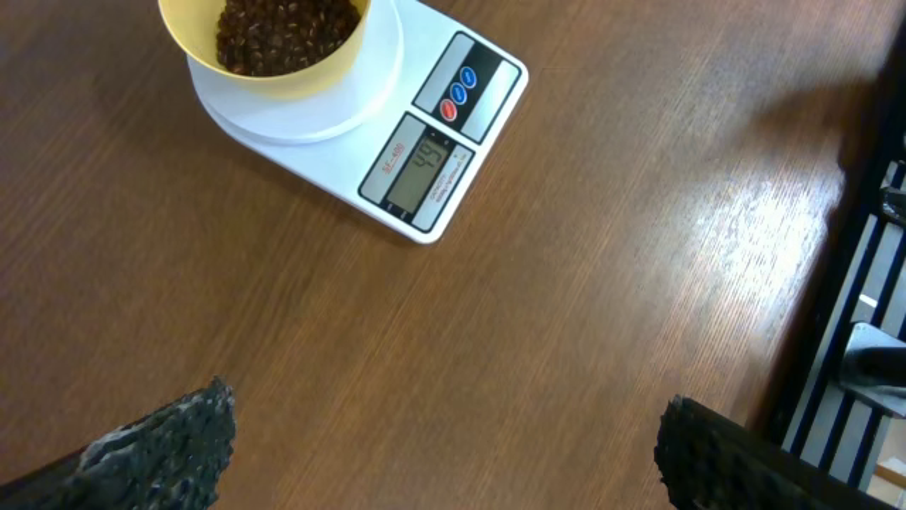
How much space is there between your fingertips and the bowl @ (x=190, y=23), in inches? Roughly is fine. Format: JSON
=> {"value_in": 11}
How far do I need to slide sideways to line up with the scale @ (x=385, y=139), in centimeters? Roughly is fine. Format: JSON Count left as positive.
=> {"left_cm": 5}
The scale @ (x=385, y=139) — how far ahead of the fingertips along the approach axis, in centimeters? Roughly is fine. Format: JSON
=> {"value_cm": 24}
